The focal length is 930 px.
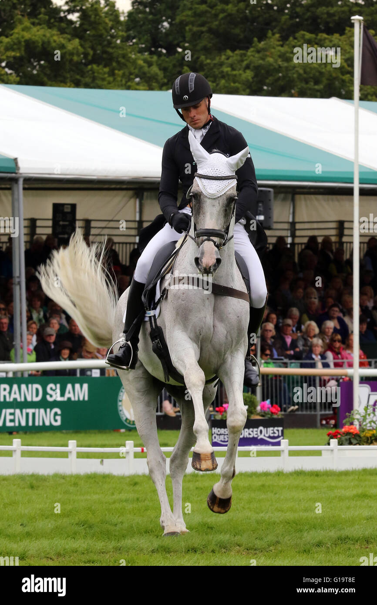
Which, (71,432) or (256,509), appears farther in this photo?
(71,432)

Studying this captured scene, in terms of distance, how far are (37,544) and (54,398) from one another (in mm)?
4821

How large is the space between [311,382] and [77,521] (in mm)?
8313

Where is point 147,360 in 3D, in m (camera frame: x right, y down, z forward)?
(-0.32, 0.46, 7.36)

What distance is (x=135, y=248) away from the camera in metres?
19.0

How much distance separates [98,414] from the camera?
11.6m

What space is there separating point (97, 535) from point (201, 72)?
37248 millimetres

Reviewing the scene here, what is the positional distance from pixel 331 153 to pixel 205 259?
12.3 m

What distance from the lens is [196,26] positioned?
143 feet

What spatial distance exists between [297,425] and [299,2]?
33212 millimetres

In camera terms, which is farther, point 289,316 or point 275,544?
point 289,316

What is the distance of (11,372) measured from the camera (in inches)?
487

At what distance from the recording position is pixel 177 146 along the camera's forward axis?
704 cm

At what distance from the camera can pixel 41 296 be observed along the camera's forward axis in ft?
53.0

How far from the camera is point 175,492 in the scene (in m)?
7.45

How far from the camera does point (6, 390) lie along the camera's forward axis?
437 inches

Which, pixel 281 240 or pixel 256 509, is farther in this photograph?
pixel 281 240

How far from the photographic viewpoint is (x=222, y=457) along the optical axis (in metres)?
10.9

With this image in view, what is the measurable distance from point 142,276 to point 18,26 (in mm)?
30460

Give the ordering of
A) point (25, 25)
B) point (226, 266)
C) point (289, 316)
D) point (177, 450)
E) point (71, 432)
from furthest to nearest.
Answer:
point (25, 25), point (289, 316), point (71, 432), point (177, 450), point (226, 266)

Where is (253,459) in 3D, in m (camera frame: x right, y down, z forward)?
(0.77, 1.86, 10.98)

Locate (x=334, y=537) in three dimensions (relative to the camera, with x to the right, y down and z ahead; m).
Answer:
(1.08, 1.73, 6.84)

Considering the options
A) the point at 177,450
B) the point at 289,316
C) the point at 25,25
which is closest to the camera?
the point at 177,450
